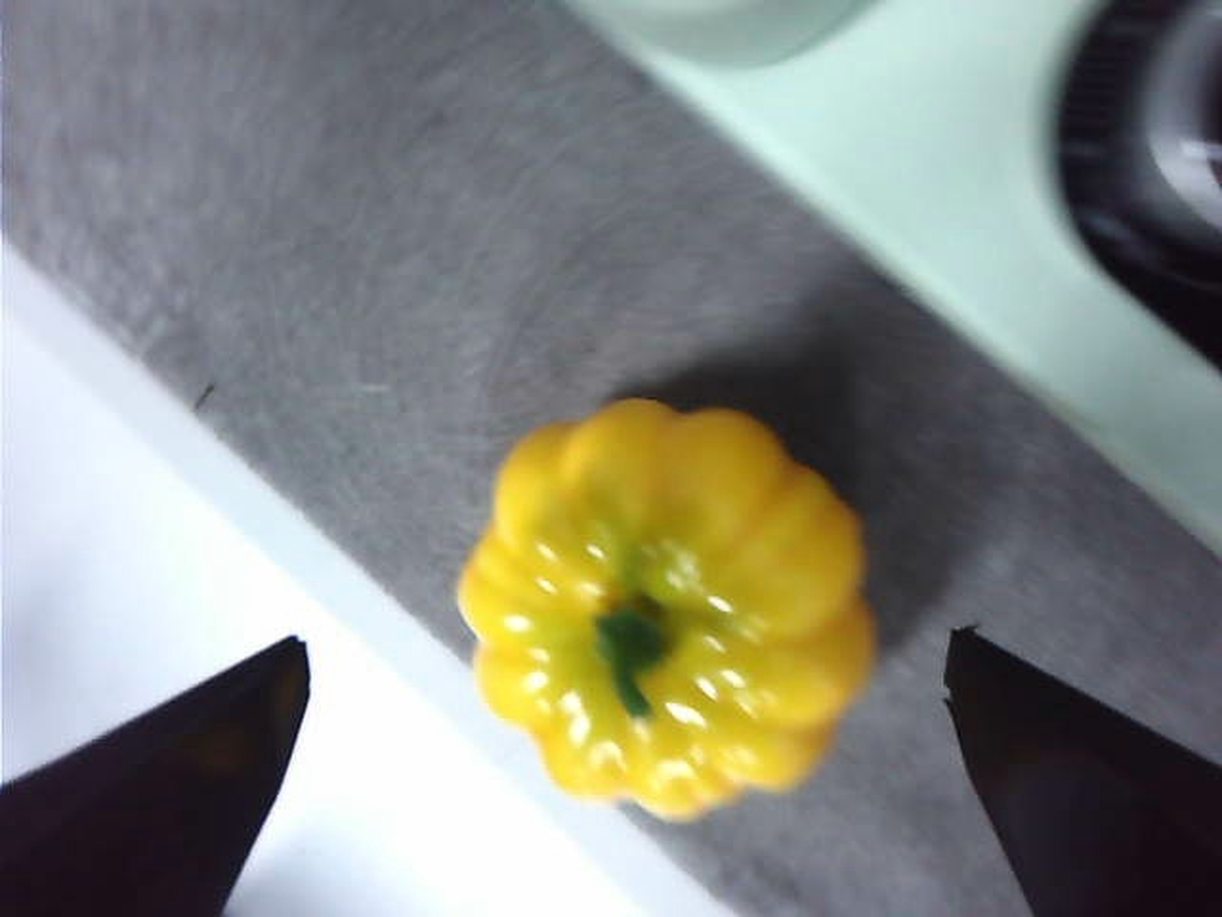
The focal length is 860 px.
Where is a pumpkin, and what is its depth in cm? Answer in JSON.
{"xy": [667, 602], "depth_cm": 15.3}
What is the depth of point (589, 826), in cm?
22.4
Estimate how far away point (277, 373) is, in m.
0.22
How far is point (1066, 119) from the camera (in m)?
0.12
